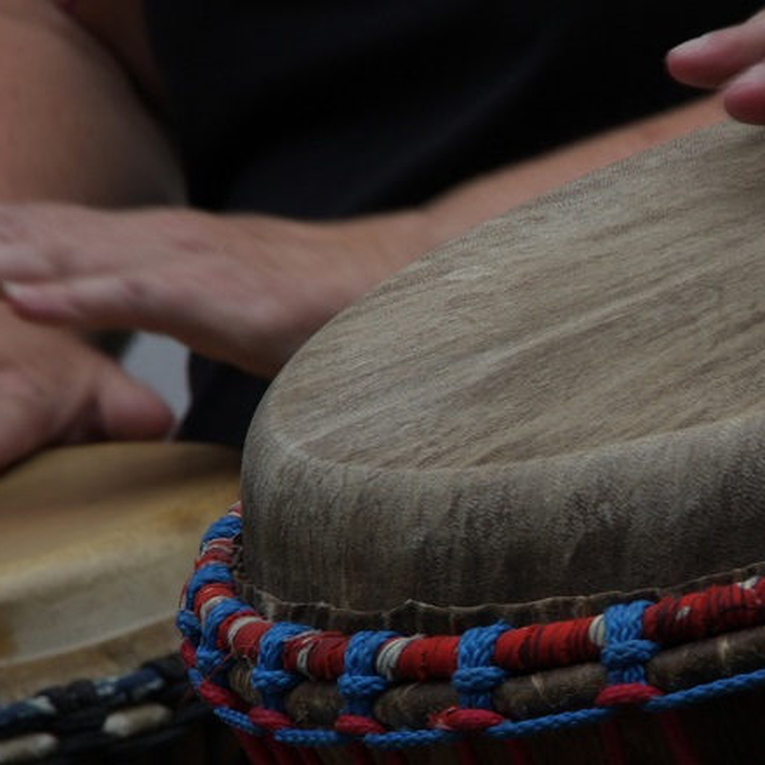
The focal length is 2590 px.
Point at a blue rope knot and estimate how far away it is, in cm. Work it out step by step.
Position in the image: (478, 666)
Edges: (472, 708), (484, 628)
Span in pixels = √((484 - 472)² + (708 - 628)²) = 81 px
Physical span ≈ 3.7 cm
Distance from the camera = focal length · physical span / span in pixels = 2590 · 3.7 / 81 = 118.3 cm
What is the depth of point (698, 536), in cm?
114.9
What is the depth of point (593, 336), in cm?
134.1
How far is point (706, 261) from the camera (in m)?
1.390
